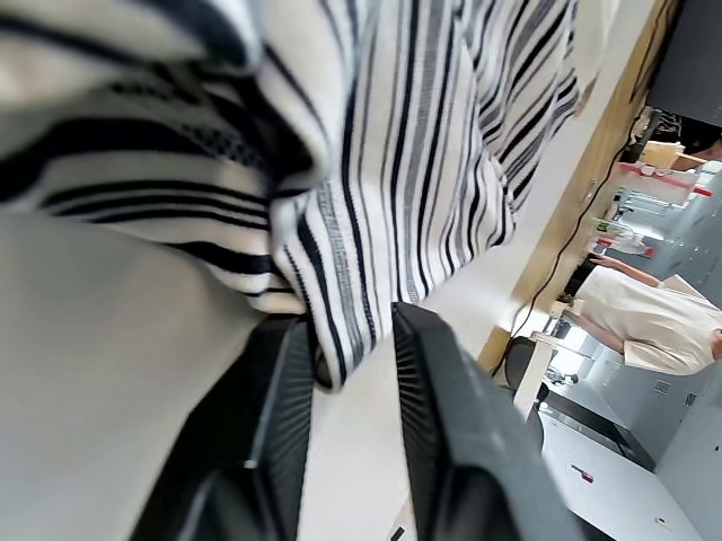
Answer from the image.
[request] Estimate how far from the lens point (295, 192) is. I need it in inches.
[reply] 2.7 inches
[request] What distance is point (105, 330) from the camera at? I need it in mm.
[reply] 63 millimeters
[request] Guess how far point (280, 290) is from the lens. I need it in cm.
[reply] 8.4 centimeters
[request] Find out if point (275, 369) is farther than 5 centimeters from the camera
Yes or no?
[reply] yes
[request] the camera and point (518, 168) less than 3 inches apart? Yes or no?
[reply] no
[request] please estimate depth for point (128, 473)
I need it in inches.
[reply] 3.1 inches
